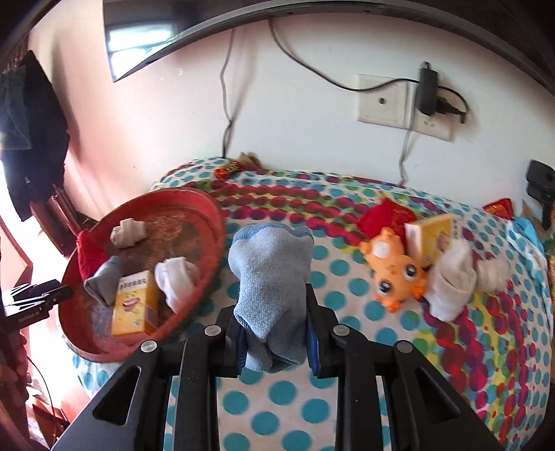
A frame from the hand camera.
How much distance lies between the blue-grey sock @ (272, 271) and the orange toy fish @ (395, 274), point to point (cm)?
14.6 cm
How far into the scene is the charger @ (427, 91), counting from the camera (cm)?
18.3 cm
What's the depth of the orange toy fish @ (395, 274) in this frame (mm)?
181 mm
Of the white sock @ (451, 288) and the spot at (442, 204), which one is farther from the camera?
The spot at (442, 204)
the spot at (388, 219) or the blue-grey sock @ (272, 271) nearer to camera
The blue-grey sock @ (272, 271)
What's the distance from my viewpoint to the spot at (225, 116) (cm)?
39.2 cm
